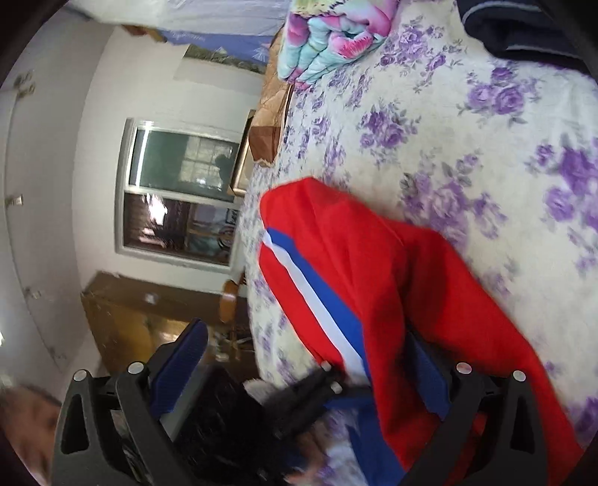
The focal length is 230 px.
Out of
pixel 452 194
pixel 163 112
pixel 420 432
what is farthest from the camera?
pixel 163 112

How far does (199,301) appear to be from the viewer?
1836mm

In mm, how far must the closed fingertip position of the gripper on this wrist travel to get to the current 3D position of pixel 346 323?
42

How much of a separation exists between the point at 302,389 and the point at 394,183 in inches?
6.97

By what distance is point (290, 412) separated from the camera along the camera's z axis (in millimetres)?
150

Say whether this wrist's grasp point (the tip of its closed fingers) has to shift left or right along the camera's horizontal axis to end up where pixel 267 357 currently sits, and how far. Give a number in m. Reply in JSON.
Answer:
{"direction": "left", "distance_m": 0.060}

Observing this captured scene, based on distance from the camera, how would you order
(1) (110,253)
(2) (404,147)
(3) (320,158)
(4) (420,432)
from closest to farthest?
(4) (420,432)
(2) (404,147)
(3) (320,158)
(1) (110,253)

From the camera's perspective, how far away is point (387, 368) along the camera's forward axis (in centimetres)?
9.2

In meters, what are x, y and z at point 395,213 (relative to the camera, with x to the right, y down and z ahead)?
(0.069, -0.030, 0.154)

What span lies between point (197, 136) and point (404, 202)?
5.858ft

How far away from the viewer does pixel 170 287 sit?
1848 millimetres

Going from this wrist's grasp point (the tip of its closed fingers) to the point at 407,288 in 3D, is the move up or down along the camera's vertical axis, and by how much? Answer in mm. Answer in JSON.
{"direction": "up", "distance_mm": 20}

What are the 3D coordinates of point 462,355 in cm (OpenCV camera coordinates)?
(7.7, 4.8, 8.1)

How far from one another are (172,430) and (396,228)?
0.170 meters

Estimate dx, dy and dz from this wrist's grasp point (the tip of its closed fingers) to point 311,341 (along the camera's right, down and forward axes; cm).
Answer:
(0.9, 4.4, 7.3)

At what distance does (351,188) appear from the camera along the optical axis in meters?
0.210

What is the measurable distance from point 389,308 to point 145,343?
244.3 centimetres

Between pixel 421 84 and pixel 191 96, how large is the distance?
5.718 feet

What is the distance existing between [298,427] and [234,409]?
0.050m

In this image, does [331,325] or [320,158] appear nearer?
[331,325]

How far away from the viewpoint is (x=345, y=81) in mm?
238

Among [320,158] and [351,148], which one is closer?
[351,148]

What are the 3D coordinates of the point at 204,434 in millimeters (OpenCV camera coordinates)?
(-57, 107, 97)

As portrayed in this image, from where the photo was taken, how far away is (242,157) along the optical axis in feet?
4.995

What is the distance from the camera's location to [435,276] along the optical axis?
10.2 centimetres

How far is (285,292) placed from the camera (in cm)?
23.6

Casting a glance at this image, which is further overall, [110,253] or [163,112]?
[110,253]
